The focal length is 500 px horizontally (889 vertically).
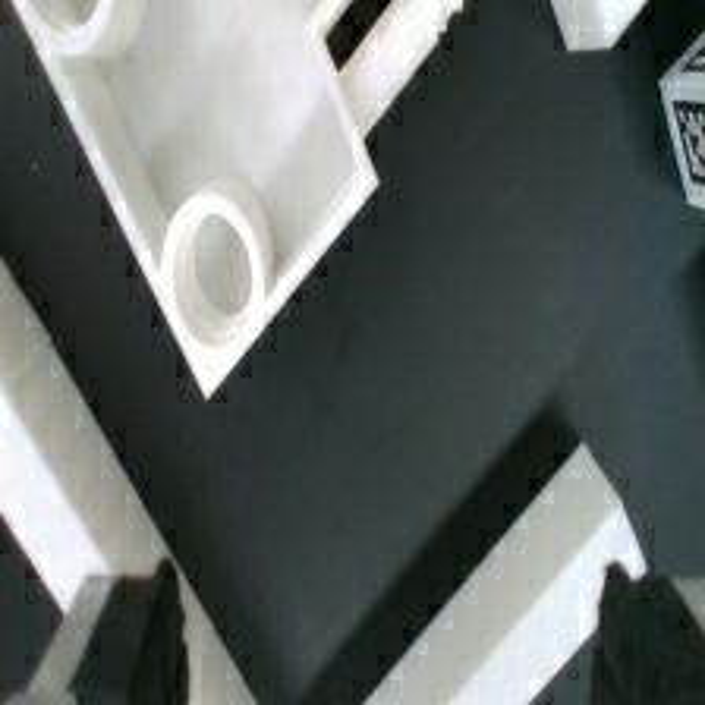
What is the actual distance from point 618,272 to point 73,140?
8.10 inches

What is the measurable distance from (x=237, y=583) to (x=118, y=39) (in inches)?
4.95

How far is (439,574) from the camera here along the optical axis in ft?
0.70

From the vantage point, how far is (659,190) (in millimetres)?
190

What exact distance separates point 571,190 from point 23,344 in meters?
0.20

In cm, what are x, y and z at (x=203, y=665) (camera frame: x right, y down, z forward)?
(-6.0, 7.0, 19.5)

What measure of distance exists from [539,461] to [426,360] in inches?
2.14

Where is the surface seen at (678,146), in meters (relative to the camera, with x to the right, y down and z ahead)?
(0.119, -0.042, 0.184)

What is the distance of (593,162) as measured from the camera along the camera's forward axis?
18.7 centimetres

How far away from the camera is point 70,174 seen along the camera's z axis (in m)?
0.18

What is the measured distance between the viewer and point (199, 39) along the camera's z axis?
174 millimetres

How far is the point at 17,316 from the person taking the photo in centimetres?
18.1

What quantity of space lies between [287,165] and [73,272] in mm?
84

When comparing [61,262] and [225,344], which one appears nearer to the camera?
[225,344]

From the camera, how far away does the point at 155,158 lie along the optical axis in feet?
0.59

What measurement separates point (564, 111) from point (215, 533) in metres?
0.17

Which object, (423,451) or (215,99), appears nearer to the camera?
(215,99)

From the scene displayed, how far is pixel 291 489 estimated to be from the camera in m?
0.20

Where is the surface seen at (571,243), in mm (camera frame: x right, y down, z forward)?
(82, -22, 192)

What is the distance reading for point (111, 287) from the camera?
0.619 feet

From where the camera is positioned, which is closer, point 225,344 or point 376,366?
point 225,344
